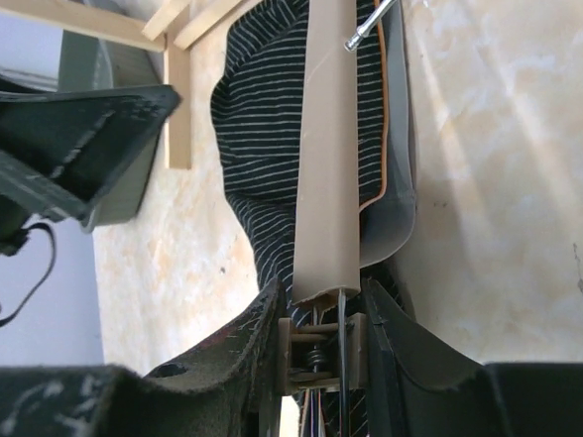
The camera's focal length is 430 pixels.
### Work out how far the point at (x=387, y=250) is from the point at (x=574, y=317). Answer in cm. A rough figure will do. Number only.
10

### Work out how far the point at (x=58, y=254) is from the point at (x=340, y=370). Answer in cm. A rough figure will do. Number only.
88

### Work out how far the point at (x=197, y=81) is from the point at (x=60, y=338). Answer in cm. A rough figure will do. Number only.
60

